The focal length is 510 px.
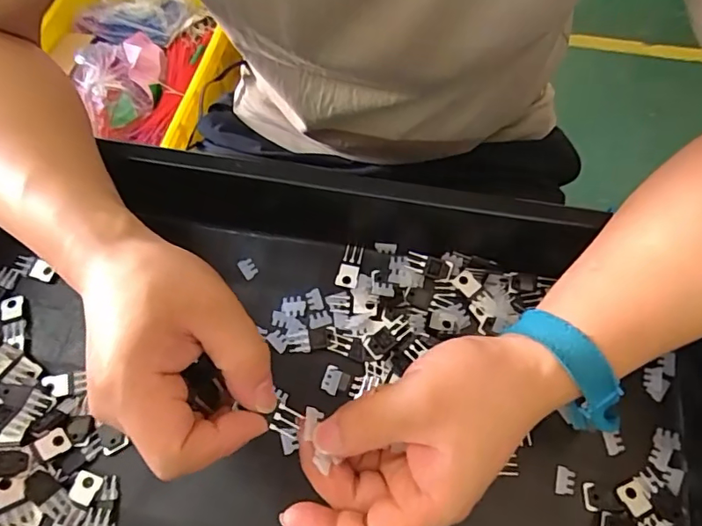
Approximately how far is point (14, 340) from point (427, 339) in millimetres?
292

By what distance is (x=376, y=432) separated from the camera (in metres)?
0.24

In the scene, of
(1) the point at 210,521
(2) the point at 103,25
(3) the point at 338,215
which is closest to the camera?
(1) the point at 210,521

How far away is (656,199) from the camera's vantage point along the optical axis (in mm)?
285

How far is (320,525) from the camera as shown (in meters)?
0.24

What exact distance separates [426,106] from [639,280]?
211 mm

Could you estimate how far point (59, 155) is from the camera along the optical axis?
289mm

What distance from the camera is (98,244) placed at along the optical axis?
0.25m

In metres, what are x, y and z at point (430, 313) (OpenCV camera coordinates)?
(0.057, 0.036, 0.368)

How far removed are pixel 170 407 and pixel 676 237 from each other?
0.26 meters

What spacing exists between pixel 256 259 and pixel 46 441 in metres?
0.18

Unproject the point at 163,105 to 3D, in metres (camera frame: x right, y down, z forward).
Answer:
(-0.456, -0.381, 1.250)

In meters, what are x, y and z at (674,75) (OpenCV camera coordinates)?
(0.857, -0.498, 1.364)

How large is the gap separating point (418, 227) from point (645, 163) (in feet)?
4.23

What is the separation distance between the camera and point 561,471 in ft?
1.08

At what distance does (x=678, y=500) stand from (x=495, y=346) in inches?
7.09

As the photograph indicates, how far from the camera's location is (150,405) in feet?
0.68

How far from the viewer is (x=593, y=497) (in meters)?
0.32

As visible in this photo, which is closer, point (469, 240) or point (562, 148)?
point (469, 240)

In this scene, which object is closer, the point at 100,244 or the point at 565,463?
the point at 100,244

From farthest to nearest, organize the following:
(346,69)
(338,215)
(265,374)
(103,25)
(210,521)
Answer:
1. (103,25)
2. (338,215)
3. (346,69)
4. (210,521)
5. (265,374)

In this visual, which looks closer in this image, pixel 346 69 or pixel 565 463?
pixel 565 463

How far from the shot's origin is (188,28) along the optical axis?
1347 millimetres
